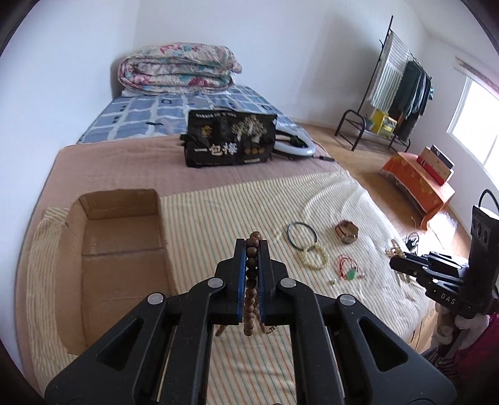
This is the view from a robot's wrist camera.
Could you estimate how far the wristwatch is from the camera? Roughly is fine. ~413mm.
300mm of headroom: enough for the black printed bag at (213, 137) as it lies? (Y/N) Y.
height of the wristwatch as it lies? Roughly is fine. ~17mm.
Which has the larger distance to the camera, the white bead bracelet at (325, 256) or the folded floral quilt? The folded floral quilt.
